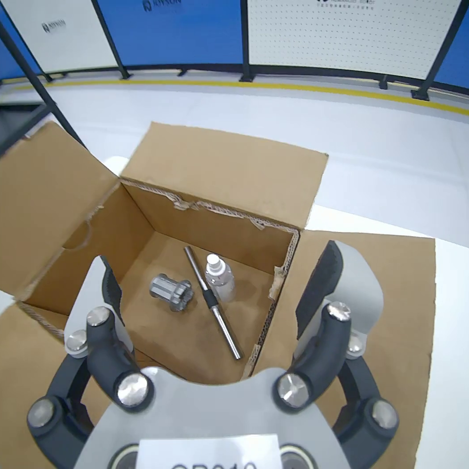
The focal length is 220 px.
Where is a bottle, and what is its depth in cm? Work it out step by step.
Location: (219, 280)
Edge pixels: (207, 282), (232, 272)
Apparent size = sqrt((232 - 207)**2 + (282 - 272)**2) = 27 px
Real size ~ 3.9 cm
Depth = focal length * real size / apparent size = 220 * 3.9 / 27 = 31.8 cm
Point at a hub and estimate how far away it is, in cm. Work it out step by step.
Location: (169, 294)
Edge pixels: (153, 278), (189, 301)
Apparent size = sqrt((189 - 153)**2 + (301 - 278)**2) = 43 px
Real size ~ 7.3 cm
Depth = focal length * real size / apparent size = 220 * 7.3 / 43 = 37.3 cm
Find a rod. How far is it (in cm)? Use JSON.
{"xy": [212, 301], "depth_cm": 36.8}
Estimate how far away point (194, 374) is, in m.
0.33
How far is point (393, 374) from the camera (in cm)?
15.2
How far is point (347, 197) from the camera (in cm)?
119.9
